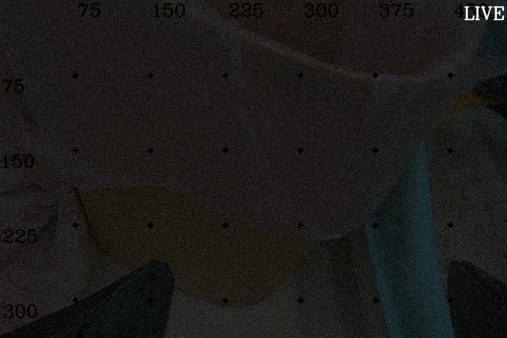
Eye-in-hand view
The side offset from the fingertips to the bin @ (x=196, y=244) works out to 8.0 centimetres to the left.
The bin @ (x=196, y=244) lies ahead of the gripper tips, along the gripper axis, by 12.1 centimetres.
